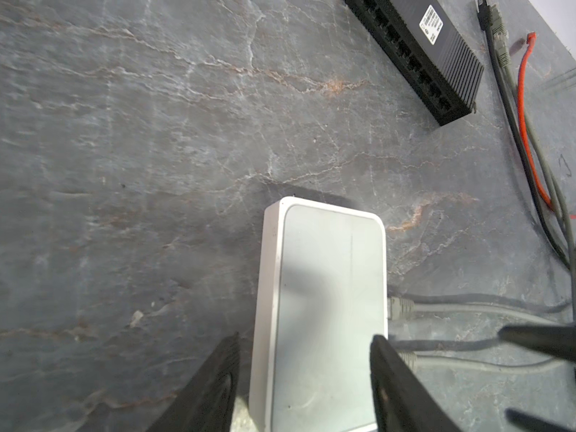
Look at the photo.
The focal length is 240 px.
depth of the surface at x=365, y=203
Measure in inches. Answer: 6.7 inches
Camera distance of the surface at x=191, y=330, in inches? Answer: 4.5 inches
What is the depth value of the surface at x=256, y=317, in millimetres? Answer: 125 millimetres
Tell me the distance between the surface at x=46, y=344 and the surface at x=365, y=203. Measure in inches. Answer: 6.7 inches
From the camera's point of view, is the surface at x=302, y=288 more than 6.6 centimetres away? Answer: yep
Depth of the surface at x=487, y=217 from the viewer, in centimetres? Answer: 23.8 centimetres
